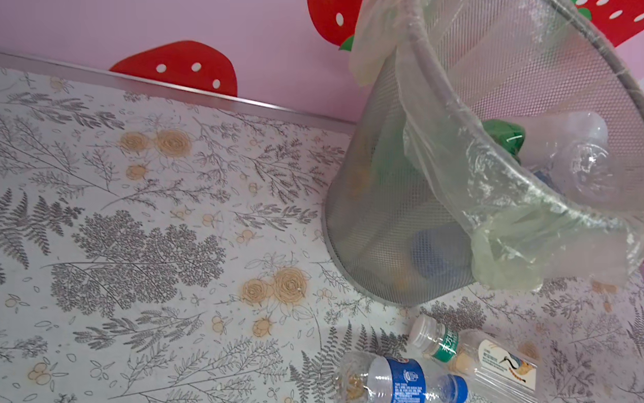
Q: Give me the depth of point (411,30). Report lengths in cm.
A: 22.9 centimeters
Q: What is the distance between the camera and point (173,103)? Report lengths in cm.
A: 49.2 centimeters
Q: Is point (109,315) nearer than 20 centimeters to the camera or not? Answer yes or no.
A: no
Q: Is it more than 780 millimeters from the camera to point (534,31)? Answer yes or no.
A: no
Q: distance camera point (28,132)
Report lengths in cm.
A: 42.3 centimeters
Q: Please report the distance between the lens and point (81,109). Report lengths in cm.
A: 45.2 centimeters
